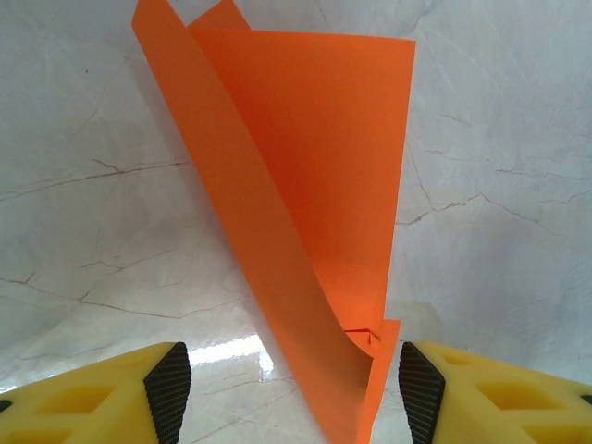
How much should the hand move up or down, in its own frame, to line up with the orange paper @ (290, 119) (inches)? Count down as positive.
-2.0
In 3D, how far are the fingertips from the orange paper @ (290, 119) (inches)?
2.9
